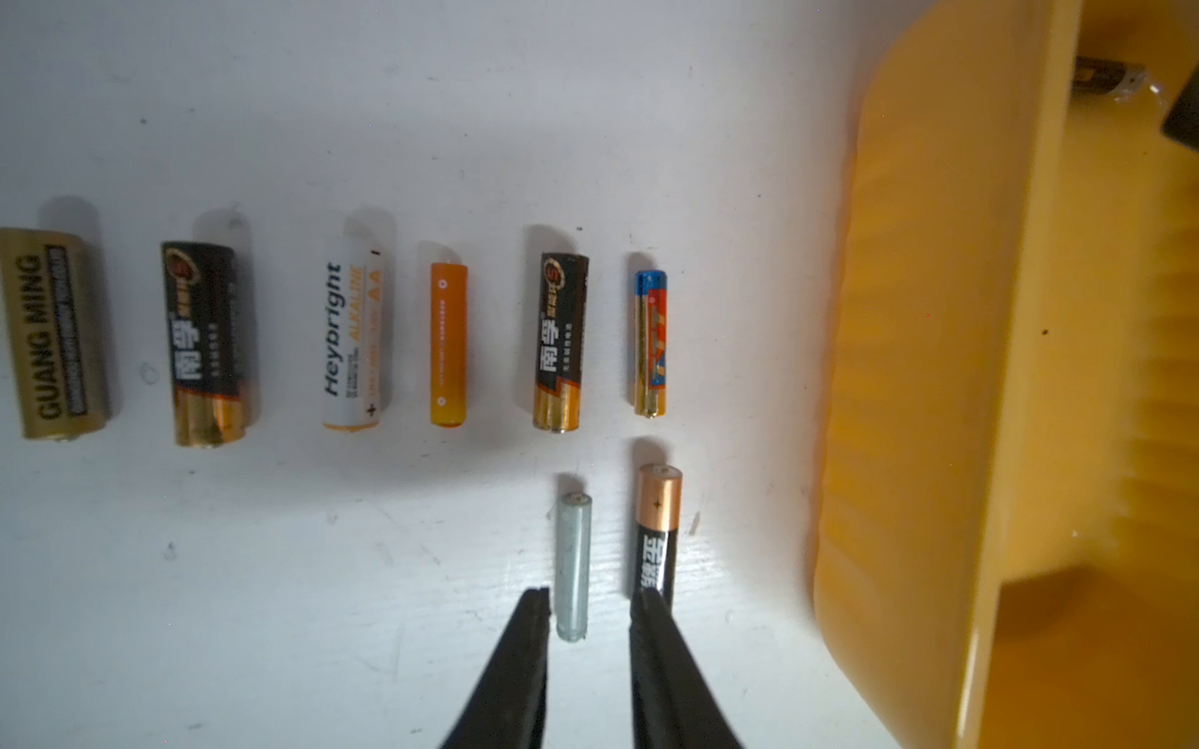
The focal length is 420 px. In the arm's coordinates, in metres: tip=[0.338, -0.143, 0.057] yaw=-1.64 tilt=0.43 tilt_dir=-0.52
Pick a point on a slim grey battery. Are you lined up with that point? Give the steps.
Slim grey battery: at (572, 503)
Going straight down, the gripper lands at: (571, 527)
Gap right in the picture ≈ 0.001 m
Gap up in the picture ≈ 0.007 m
Picture right, in the arm's axes = (cos(yaw), sin(yaw)) = (cos(-1.64), sin(-1.64)) = (-0.069, -0.998)
Picture up, in the arm's axes = (-sin(yaw), cos(yaw)) = (0.998, -0.069)
Move = gap right × picture right + gap up × picture up = 0.001 × (-0.069, -0.998) + 0.007 × (0.998, -0.069) = (0.007, -0.001) m
Goal = tip + move = (0.338, -0.143) + (0.007, -0.001) = (0.345, -0.144) m
Distance to move = √(0.007² + (-0.001)²) = 0.007 m
Lined up (within 0.02 m)? 0.007 < 0.02, so yes
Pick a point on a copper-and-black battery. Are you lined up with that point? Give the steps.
Copper-and-black battery: at (659, 479)
Going straight down, the gripper lands at: (571, 527)
Gap right in the picture ≈ 0.027 m
Gap up in the picture ≈ 0.016 m
Picture right, in the arm's axes = (cos(yaw), sin(yaw)) = (cos(-1.64), sin(-1.64)) = (-0.069, -0.998)
Picture up, in the arm's axes = (-sin(yaw), cos(yaw)) = (0.998, -0.069)
Move = gap right × picture right + gap up × picture up = 0.027 × (-0.069, -0.998) + 0.016 × (0.998, -0.069) = (0.014, -0.028) m
Goal = tip + move = (0.338, -0.143) + (0.014, -0.028) = (0.352, -0.171) m
Distance to move = √(0.014² + (-0.028)²) = 0.031 m
Lined up (within 0.02 m)? 0.031 ≥ 0.02, so no
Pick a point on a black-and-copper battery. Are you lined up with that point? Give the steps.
Black-and-copper battery: at (197, 266)
Going straight down, the gripper lands at: (571, 527)
Gap right in the picture ≈ -0.092 m
Gap up in the picture ≈ 0.073 m
Picture right, in the arm's axes = (cos(yaw), sin(yaw)) = (cos(-1.64), sin(-1.64)) = (-0.069, -0.998)
Picture up, in the arm's axes = (-sin(yaw), cos(yaw)) = (0.998, -0.069)
Move = gap right × picture right + gap up × picture up = -0.092 × (-0.069, -0.998) + 0.073 × (0.998, -0.069) = (0.079, 0.087) m
Goal = tip + move = (0.338, -0.143) + (0.079, 0.087) = (0.417, -0.056) m
Distance to move = √(0.079² + 0.087²) = 0.118 m
Lined up (within 0.02 m)? 0.118 ≥ 0.02, so no
